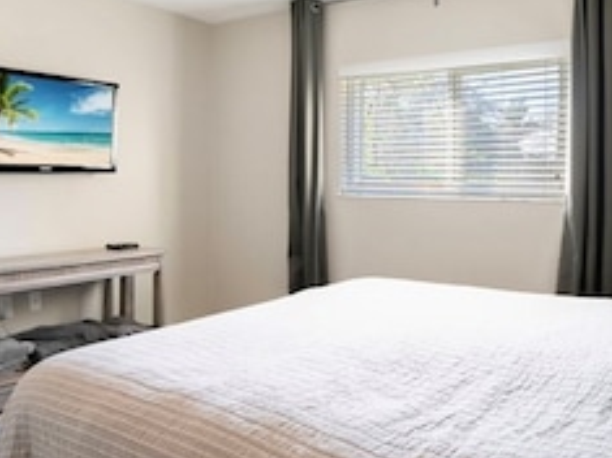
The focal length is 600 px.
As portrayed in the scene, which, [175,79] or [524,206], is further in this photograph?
[175,79]

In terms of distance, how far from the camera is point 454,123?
381 cm

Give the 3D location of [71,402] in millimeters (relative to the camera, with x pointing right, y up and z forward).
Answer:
(-583, -417, 1548)

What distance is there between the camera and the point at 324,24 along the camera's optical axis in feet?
13.8

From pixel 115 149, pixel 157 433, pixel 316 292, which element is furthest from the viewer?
pixel 115 149

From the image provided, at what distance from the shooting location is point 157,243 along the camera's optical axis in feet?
15.1

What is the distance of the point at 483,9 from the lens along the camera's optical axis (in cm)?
356

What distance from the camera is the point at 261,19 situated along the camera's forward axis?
4538 mm

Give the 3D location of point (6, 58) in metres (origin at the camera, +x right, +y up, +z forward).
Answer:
(-1.81, 1.06, 3.53)

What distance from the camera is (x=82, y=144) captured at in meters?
3.93

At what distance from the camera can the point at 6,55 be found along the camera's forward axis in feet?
11.6

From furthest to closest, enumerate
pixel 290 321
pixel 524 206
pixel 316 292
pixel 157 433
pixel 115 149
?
pixel 115 149
pixel 524 206
pixel 316 292
pixel 290 321
pixel 157 433

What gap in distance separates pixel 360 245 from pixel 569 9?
2.00m

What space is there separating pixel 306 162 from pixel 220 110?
3.45ft

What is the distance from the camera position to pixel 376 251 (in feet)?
13.6

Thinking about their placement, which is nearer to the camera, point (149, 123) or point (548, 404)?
point (548, 404)

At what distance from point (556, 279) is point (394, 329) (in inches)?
67.4

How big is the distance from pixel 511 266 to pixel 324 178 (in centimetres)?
143

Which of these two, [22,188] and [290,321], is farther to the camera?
[22,188]

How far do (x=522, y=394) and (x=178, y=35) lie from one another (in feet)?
12.9

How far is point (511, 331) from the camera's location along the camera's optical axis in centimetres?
211

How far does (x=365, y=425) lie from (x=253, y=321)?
906mm

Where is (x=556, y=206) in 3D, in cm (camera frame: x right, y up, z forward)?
(145, 16, 345)
